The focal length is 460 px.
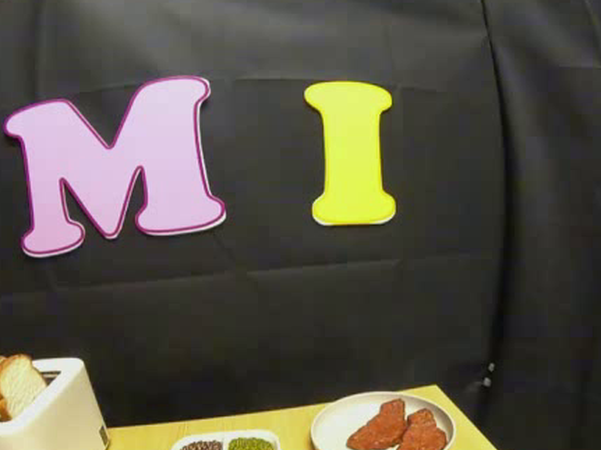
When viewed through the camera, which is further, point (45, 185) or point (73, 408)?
point (45, 185)

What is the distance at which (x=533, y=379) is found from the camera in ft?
2.725

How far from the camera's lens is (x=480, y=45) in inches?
36.83

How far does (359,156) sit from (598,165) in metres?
0.483

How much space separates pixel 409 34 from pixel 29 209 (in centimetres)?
84.1

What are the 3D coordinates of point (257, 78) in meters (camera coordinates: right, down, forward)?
(-0.071, -0.309, 0.780)

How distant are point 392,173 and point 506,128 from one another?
13.38 inches

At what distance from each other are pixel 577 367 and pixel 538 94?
65.7 centimetres

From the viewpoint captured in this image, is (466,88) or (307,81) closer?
(307,81)

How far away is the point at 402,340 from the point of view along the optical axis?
0.871 meters

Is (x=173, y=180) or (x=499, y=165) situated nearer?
(x=173, y=180)

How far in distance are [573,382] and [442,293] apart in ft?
1.171

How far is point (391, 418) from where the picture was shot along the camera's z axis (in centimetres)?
56.9

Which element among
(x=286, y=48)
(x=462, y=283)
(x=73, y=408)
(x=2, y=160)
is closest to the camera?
(x=73, y=408)

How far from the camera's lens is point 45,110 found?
26.10 inches

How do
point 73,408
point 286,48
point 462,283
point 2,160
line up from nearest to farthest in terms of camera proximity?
point 73,408 < point 2,160 < point 286,48 < point 462,283

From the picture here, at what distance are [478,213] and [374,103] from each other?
0.340 meters

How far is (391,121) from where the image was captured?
0.861 metres

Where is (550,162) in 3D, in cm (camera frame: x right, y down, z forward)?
(52.3, -18.4, 84.2)

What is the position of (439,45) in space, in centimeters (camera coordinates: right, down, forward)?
(31.1, -47.8, 90.2)

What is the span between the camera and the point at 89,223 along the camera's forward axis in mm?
694

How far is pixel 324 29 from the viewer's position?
2.700 ft

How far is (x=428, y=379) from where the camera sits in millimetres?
899
